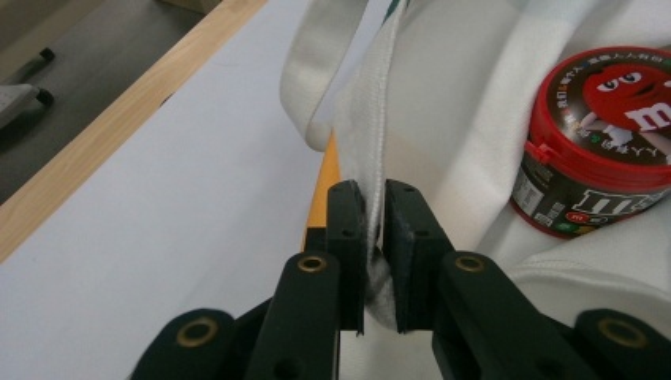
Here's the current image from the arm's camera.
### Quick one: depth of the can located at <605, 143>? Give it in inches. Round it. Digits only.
5

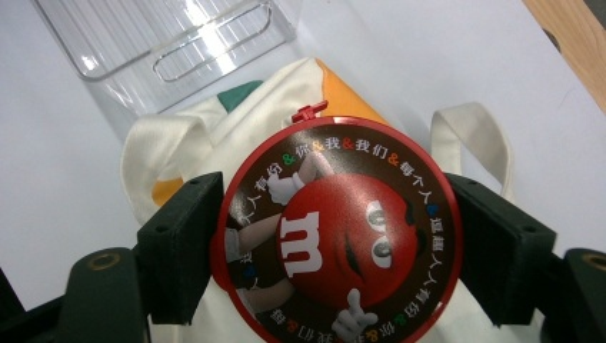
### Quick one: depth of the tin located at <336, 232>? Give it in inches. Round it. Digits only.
3

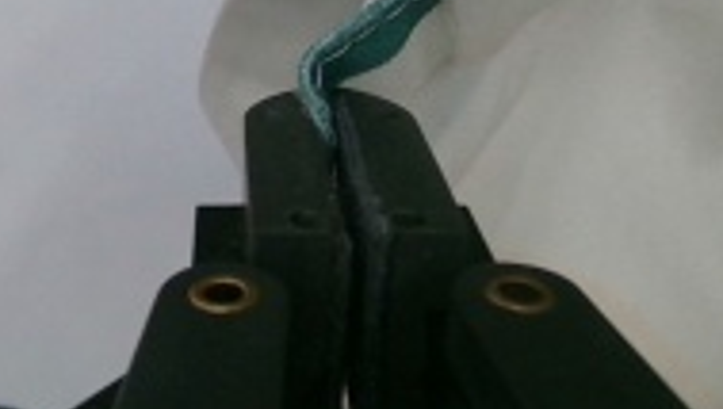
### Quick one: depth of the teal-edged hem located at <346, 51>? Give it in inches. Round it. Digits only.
4

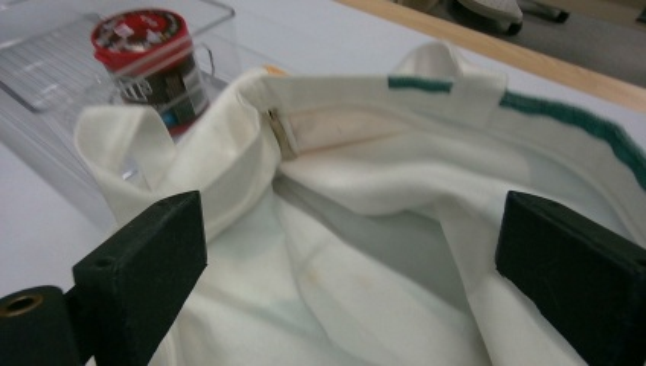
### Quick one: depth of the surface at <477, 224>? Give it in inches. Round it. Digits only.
7

